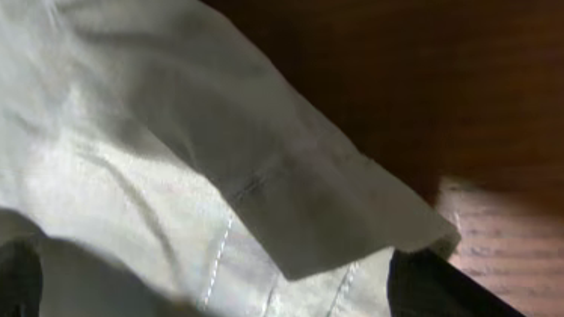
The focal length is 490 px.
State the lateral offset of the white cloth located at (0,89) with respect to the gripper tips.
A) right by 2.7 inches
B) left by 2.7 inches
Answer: B) left by 2.7 inches
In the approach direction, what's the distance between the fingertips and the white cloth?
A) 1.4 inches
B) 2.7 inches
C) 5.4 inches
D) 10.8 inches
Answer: B) 2.7 inches
